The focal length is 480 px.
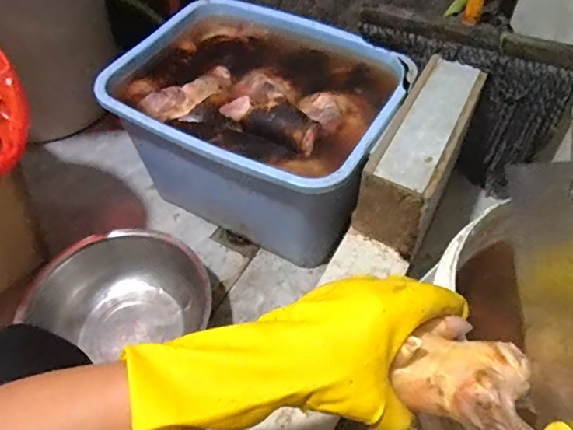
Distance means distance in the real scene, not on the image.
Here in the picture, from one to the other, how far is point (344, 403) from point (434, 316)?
8.8 cm

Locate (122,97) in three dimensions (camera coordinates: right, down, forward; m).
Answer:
(-0.291, -0.209, 0.848)

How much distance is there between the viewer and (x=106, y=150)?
3.825 ft

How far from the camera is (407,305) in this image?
32.2cm

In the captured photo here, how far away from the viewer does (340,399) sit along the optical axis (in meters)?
0.30

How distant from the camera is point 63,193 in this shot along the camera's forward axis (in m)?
1.10

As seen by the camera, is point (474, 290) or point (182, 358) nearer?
point (182, 358)

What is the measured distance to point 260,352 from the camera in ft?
1.00

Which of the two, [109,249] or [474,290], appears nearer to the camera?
[474,290]

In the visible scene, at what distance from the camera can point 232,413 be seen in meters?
0.29

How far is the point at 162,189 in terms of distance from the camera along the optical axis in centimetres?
97.2

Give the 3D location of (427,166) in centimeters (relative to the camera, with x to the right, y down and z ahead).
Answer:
(19.4, -6.7, 65.6)

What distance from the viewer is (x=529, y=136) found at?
85.7 centimetres

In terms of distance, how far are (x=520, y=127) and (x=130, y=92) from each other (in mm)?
703

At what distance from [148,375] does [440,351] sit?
0.617 feet

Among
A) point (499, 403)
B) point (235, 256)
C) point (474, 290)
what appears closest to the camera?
point (499, 403)

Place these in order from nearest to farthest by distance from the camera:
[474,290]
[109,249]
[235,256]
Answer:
[474,290] → [109,249] → [235,256]

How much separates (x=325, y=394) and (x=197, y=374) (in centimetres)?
8.0

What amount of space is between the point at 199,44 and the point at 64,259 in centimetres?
47.5

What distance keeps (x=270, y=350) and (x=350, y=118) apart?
0.57 meters

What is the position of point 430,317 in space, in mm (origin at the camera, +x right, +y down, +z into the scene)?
(99, 70, 331)

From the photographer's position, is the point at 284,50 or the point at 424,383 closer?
the point at 424,383

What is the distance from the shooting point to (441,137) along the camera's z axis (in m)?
0.69
